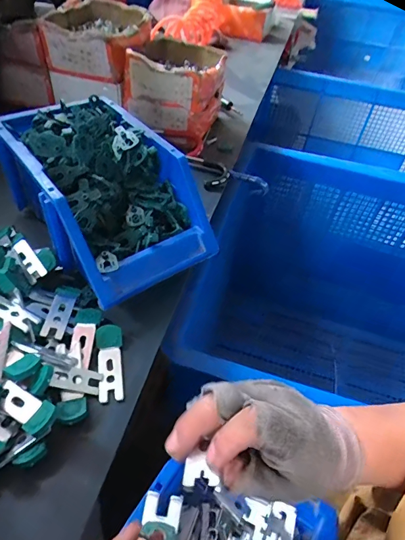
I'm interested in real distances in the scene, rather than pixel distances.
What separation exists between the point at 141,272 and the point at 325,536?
0.298 metres

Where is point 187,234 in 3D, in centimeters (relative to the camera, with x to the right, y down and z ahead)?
(-1.6, -3.9, 42.0)

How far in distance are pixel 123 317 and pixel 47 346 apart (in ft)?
0.255

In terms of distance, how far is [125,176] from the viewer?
423 millimetres

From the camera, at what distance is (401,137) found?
133.8 centimetres

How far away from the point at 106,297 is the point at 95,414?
106 mm

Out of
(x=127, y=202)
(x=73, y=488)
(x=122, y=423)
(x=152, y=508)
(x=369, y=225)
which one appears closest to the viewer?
(x=152, y=508)

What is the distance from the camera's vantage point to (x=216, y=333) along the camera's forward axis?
3.493ft

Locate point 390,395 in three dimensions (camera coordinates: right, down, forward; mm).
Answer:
(514, 344, 1039)

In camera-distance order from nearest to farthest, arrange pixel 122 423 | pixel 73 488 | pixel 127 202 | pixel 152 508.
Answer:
pixel 152 508
pixel 73 488
pixel 122 423
pixel 127 202

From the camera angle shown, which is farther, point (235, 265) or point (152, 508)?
point (235, 265)

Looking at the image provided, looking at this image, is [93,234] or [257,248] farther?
[257,248]

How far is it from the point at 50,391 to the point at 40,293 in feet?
0.357

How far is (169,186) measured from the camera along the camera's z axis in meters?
0.436

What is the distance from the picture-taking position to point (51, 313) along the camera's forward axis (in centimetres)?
37.4

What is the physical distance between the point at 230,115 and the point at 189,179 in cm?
38.4

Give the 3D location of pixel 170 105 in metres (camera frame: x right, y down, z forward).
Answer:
(-0.051, -0.263, 0.608)

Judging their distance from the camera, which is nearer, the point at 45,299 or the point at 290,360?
the point at 45,299

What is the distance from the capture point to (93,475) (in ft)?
0.975

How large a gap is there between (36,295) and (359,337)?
97.5cm

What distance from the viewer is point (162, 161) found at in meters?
0.434

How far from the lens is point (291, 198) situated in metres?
0.881

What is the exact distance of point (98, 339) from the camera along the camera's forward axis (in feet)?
1.211
